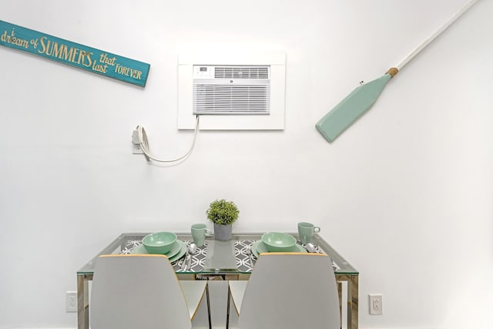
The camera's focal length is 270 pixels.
Is the glass table top or is the white air conditioner frame the farther one from the camera? Reply in plain English. -> Comparing the glass table top with the white air conditioner frame, the object at greater depth is the white air conditioner frame.
Looking at the white air conditioner frame, how wide is it? Reply in plain English. -> The white air conditioner frame is roughly 0.6 metres across.
What is the length of the glass table top at its widest or tallest, whichever is longer? Reply in plain English. -> The actual length of the glass table top is close to 1.2 metres.
